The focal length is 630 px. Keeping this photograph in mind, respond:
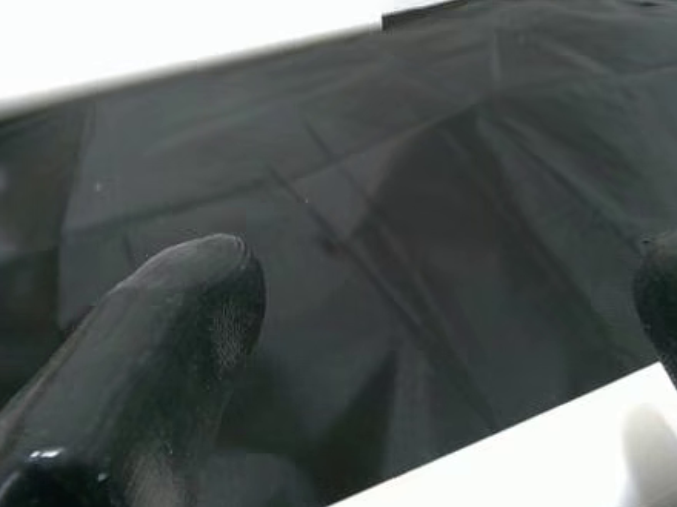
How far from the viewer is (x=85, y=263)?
0.279 m

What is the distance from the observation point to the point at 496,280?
0.210m

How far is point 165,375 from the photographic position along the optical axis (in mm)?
68

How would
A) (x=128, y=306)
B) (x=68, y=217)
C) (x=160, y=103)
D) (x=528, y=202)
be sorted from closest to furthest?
(x=128, y=306)
(x=528, y=202)
(x=68, y=217)
(x=160, y=103)

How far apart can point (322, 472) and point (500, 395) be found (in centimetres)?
5.2

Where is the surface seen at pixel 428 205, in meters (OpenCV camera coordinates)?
(0.039, -0.021, 0.261)

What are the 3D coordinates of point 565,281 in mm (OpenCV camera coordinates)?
(76, 10, 202)

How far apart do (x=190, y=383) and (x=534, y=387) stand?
119 mm

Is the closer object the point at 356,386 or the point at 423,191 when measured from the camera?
the point at 356,386

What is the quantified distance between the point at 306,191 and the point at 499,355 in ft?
0.469

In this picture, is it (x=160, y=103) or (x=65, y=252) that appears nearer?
(x=65, y=252)

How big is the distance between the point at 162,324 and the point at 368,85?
37.0cm

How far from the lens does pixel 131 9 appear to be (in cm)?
54.5

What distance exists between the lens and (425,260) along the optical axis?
0.227 metres

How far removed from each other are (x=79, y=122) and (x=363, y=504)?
42.2 centimetres

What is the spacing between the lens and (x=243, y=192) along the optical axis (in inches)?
12.08

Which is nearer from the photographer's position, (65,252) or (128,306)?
(128,306)

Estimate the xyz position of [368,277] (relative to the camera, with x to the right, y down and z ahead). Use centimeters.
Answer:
(1.1, 0.9, 22.6)

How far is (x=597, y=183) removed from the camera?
0.251m

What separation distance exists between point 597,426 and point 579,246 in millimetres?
111

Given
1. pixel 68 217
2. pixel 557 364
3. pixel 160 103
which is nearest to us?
pixel 557 364

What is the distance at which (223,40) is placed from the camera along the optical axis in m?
0.555

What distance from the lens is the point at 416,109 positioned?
358mm
